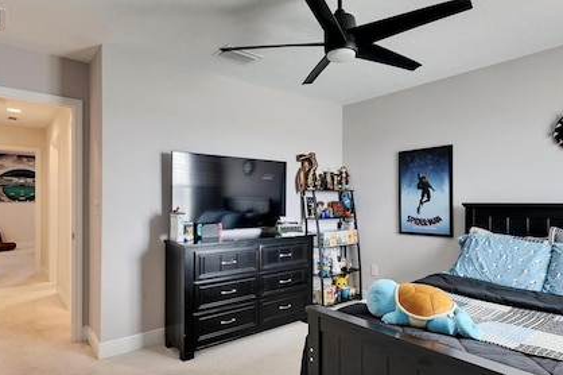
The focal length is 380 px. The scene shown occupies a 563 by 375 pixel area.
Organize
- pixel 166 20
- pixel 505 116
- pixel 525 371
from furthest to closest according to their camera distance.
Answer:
pixel 505 116, pixel 166 20, pixel 525 371

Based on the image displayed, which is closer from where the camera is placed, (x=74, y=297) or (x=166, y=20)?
(x=166, y=20)

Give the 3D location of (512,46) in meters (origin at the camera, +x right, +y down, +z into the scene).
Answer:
(1.96, -1.19, 3.09)

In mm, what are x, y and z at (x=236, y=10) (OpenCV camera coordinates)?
(-297, -1201, 2616)

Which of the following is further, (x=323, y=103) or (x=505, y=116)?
(x=323, y=103)

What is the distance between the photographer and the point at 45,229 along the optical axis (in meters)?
6.62

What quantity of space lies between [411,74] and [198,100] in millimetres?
2155

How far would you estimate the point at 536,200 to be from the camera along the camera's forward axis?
3.18 m

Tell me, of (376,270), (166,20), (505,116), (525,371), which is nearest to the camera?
(525,371)

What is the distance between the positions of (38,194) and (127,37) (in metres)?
5.12

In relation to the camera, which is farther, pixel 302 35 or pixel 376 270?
pixel 376 270

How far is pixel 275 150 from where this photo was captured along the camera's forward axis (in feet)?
14.4

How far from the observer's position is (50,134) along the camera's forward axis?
6.07 m

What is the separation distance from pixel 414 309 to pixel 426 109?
2831 millimetres

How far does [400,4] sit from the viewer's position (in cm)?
246

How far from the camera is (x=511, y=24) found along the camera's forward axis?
2.72m

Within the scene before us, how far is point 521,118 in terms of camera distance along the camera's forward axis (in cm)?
331

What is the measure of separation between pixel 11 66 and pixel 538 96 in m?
4.47

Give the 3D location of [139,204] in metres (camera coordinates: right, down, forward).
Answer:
(-1.24, 0.15, 3.44)

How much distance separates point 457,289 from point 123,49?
10.7ft

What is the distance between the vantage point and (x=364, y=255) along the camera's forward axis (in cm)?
473

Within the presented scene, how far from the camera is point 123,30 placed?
299 cm

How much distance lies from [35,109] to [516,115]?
5.57 m
